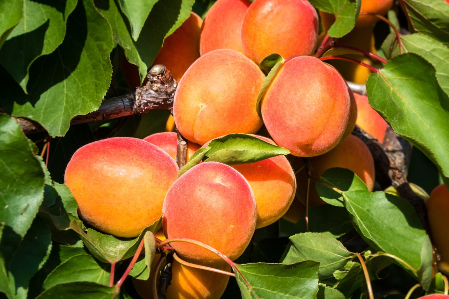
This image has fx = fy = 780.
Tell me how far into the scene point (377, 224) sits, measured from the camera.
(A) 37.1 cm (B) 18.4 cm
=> A
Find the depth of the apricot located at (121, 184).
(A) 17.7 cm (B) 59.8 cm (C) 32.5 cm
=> C
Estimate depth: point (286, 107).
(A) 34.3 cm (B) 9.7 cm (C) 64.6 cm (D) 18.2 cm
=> A
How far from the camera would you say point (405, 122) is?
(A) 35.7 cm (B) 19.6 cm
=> A
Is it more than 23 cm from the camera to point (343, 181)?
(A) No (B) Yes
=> B
